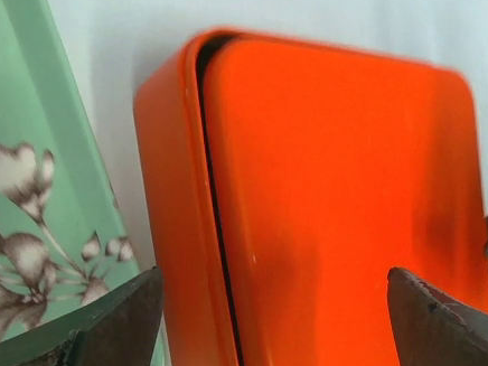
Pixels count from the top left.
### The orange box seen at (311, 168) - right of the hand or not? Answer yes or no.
yes

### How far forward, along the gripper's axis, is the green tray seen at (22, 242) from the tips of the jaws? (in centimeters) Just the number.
2.5

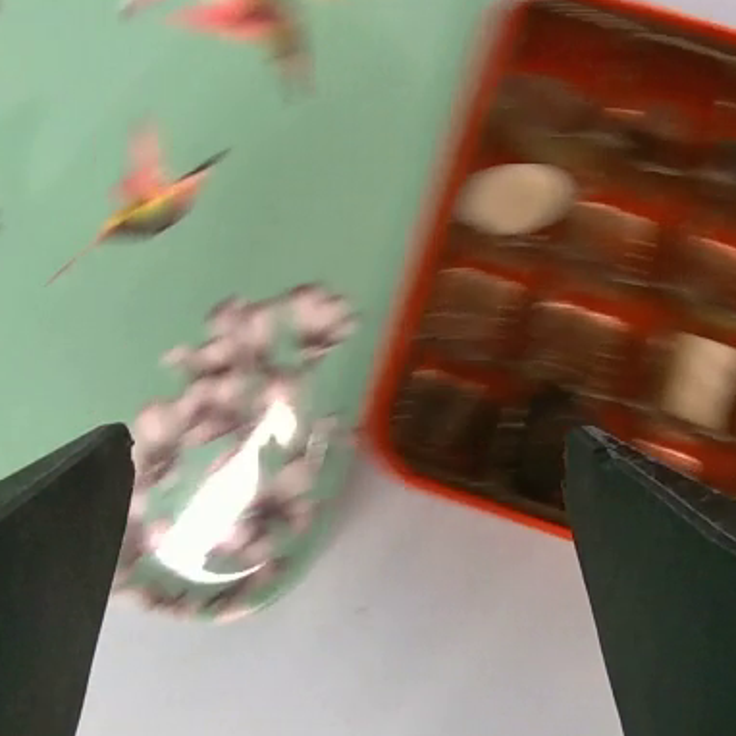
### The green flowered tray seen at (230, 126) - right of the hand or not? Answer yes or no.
no

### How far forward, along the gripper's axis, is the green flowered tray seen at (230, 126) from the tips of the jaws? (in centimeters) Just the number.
18.4

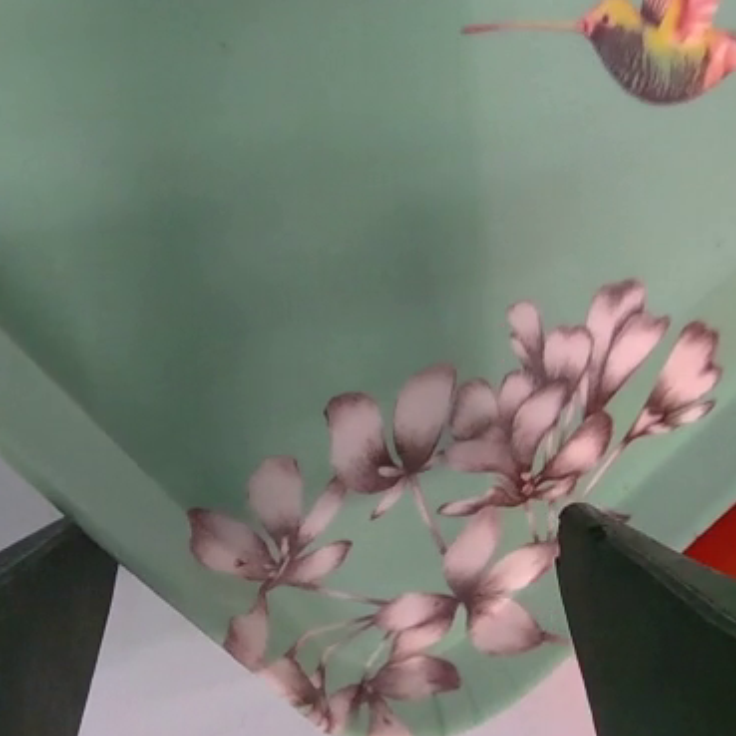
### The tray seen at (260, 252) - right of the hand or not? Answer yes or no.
no

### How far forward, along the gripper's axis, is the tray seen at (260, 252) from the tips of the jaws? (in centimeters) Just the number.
3.4

